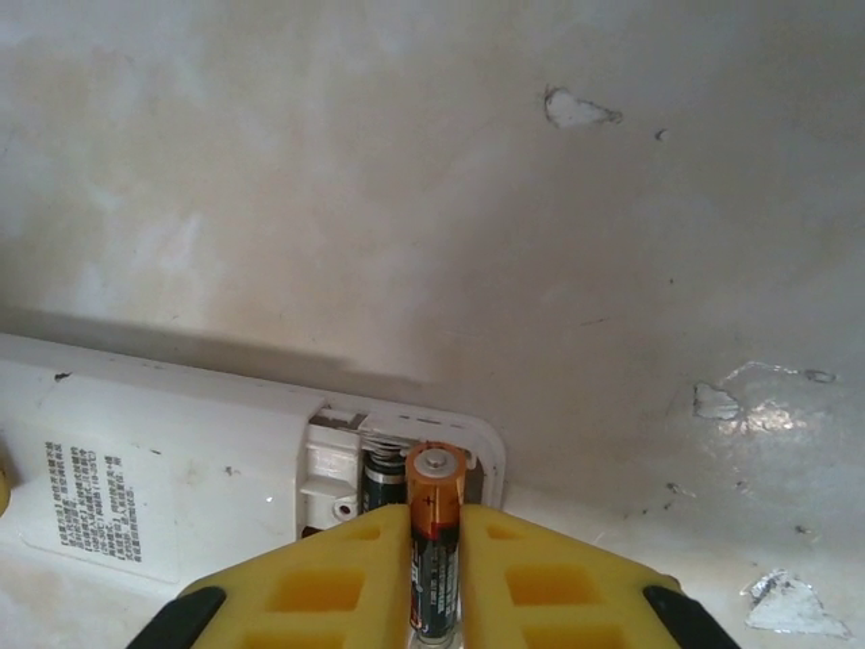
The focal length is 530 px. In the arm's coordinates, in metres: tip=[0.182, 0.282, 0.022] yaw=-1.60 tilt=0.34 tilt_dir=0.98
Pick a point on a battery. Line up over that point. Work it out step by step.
Battery: pixel (434, 465)
Where the gripper would land: (436, 531)
Offset right in the picture ~ 0.000 m
Offset up in the picture ~ 0.013 m
Picture right, in the arm's axes = (cos(yaw), sin(yaw)) = (cos(-1.60), sin(-1.60)) = (-0.029, -1.000)
Picture up, in the arm's axes = (-sin(yaw), cos(yaw)) = (1.000, -0.029)
Move = offset right * picture right + offset up * picture up = 0.000 * (-0.029, -1.000) + 0.013 * (1.000, -0.029) = (0.013, 0.000) m
Goal = tip + move = (0.182, 0.282) + (0.013, 0.000) = (0.195, 0.282) m
Length of the move = sqrt(0.013**2 + 0.000**2) = 0.013 m
Already lined up (within 0.02 m)? 0.013 < 0.02, so yes
